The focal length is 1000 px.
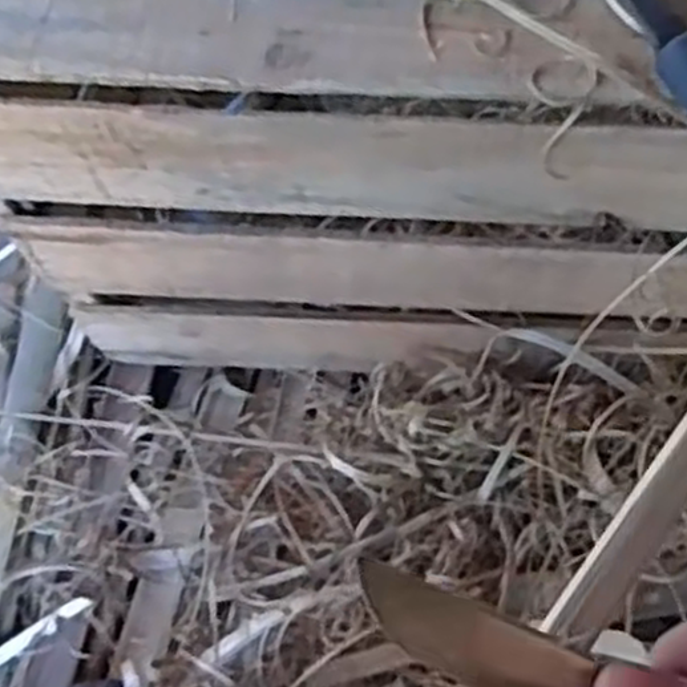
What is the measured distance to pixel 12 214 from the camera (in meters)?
0.658

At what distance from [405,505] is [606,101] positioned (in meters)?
0.359

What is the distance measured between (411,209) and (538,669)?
0.395m

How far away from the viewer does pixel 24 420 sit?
835mm

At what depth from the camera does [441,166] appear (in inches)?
21.04

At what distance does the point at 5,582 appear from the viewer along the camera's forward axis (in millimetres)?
798

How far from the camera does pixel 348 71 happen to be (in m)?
0.507

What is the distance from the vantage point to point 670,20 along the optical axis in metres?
0.475

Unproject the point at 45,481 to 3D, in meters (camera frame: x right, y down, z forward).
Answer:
(-0.227, 0.106, 0.826)

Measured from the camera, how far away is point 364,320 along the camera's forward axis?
2.496ft

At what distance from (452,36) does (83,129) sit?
20.2 centimetres

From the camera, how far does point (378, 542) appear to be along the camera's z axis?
0.724 meters

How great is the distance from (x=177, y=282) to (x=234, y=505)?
0.185m

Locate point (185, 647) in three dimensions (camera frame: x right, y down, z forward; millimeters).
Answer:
(-105, 209, 724)

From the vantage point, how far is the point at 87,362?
0.870 meters

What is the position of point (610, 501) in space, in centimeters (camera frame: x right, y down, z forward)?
(17.9, 10.5, 65.5)

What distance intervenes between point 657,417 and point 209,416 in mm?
367
